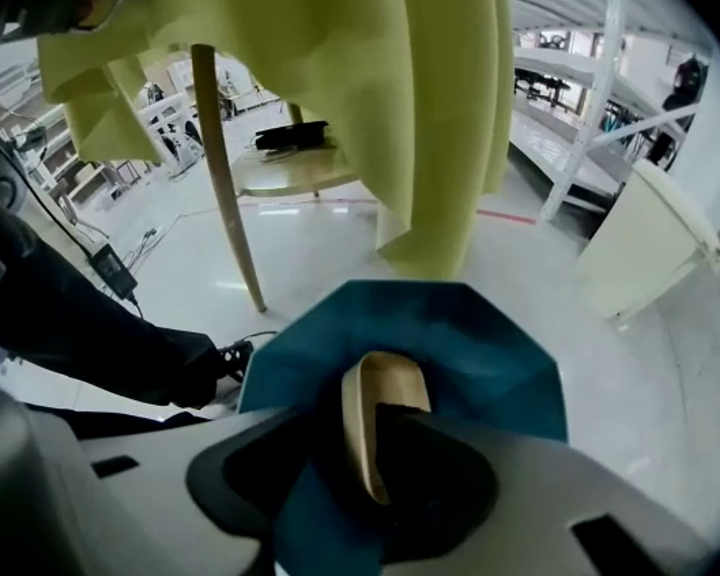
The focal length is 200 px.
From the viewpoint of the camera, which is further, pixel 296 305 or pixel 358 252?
pixel 358 252

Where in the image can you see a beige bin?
[639, 238]

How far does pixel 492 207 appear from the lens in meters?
0.688

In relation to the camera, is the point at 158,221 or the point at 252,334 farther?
the point at 158,221

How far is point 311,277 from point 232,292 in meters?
0.250

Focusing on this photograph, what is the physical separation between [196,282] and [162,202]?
123.9cm

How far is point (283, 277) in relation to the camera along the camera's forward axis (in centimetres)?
56.2

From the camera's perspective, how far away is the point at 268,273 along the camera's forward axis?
22.62 inches

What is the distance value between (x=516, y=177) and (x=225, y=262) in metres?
1.347

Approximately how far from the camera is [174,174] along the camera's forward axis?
1376 mm

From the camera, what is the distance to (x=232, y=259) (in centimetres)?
62.6

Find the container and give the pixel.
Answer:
(361, 416)

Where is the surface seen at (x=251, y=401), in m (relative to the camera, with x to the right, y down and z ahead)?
(-0.077, 0.080, 0.121)

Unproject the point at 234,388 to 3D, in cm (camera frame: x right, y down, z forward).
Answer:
(-28.1, 22.7, 38.1)

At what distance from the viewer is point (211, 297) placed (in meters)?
0.538

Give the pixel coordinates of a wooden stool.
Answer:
(291, 169)

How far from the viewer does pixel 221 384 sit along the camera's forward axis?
0.380 m

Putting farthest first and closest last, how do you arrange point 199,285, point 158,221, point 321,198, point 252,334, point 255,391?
point 158,221, point 321,198, point 199,285, point 252,334, point 255,391

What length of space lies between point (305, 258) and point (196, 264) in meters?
0.445

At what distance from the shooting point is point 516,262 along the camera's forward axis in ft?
1.774
